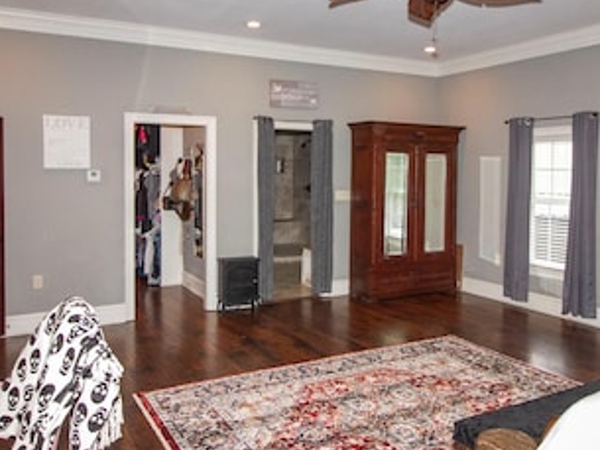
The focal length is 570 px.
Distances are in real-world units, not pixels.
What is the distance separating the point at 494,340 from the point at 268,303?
2527 millimetres

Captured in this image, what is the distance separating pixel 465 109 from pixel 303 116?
2036 millimetres

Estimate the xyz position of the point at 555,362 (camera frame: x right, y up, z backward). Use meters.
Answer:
(2.02, -1.08, -4.42)

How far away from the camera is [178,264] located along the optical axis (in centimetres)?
748

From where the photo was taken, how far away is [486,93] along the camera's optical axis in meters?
6.51

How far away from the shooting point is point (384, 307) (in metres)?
6.29

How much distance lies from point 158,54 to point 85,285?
2.33 meters

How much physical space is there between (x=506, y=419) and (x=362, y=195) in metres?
4.04

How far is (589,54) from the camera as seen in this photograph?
17.3ft

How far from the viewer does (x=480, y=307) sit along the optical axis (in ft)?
20.4

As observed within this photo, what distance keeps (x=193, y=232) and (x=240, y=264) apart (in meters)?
1.09

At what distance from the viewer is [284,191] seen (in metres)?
8.69

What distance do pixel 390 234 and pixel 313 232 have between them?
886 mm

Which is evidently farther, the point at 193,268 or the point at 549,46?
the point at 193,268

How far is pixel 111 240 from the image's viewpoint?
5.70 m

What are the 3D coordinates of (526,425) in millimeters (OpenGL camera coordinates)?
(1069, -937, -2670)

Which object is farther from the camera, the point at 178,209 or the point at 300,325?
the point at 178,209

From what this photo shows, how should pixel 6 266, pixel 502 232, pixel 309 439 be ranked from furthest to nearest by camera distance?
pixel 502 232 → pixel 6 266 → pixel 309 439

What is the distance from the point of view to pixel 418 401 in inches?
148

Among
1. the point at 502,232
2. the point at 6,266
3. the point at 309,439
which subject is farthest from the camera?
the point at 502,232

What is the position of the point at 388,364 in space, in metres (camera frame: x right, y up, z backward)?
(0.70, -1.06, -4.46)

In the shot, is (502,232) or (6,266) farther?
(502,232)

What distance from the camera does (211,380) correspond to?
422 centimetres
